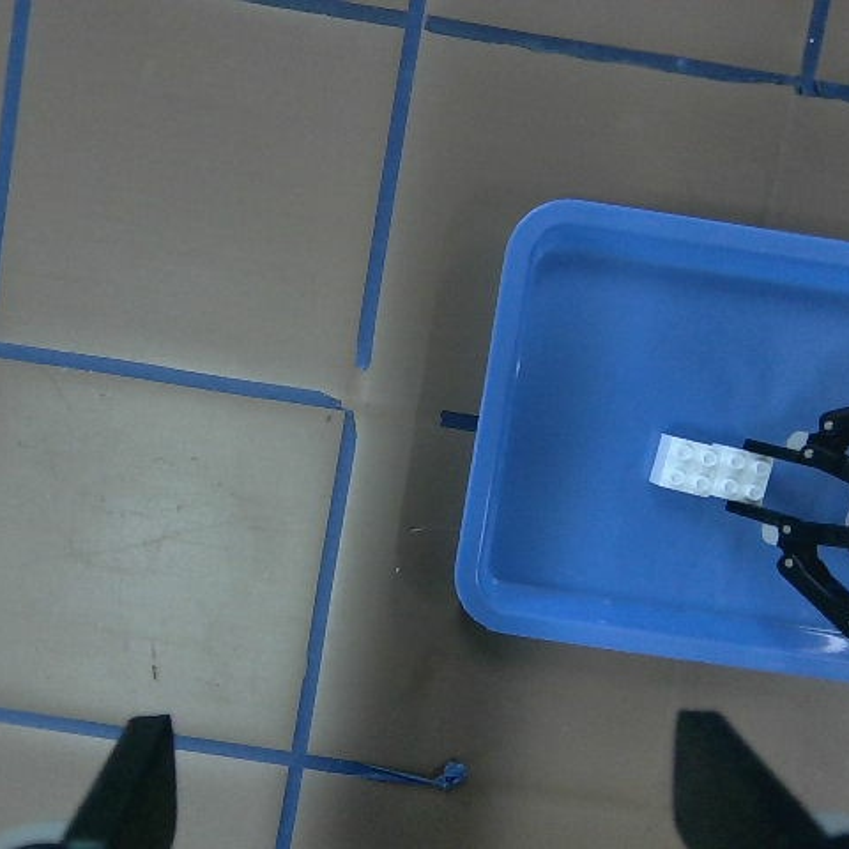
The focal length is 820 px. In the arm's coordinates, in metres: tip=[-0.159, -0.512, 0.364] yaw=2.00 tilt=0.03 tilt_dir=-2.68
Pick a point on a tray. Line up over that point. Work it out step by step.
Tray: pixel (646, 326)
Where the gripper would land: (386, 471)
Error right in the image: about 0.165 m
Error up in the image: about 0.092 m
Image right, in the arm's axes = (cos(yaw), sin(yaw)) = (cos(2.00), sin(2.00)) = (-0.416, 0.909)
Image up, in the arm's axes = (-sin(yaw), cos(yaw)) = (-0.909, -0.416)
Move = error right * image right + error up * image up = 0.165 * (-0.416, 0.909) + 0.092 * (-0.909, -0.416) = (-0.152, 0.112) m
Goal = tip + move = (-0.159, -0.512) + (-0.152, 0.112) = (-0.311, -0.400) m
Distance to move = sqrt((-0.152)^2 + 0.112^2) = 0.189 m
Lined up before the move (within 0.02 m)? 0.189 >= 0.02, so no
